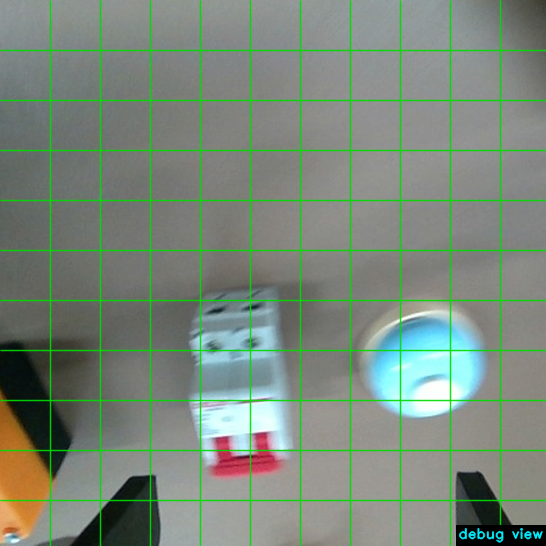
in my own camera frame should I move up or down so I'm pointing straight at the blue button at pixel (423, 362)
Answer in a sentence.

In the camera picture, the jaws need to travel toward the blue button at pixel (423, 362) by going up.

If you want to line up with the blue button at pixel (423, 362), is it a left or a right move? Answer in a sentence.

With respect to the fingers, the blue button at pixel (423, 362) is located on the right.

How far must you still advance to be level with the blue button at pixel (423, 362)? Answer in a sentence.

Looking down the gripper's axis, the fingertips are behind the blue button at pixel (423, 362) by 0.09 metres.

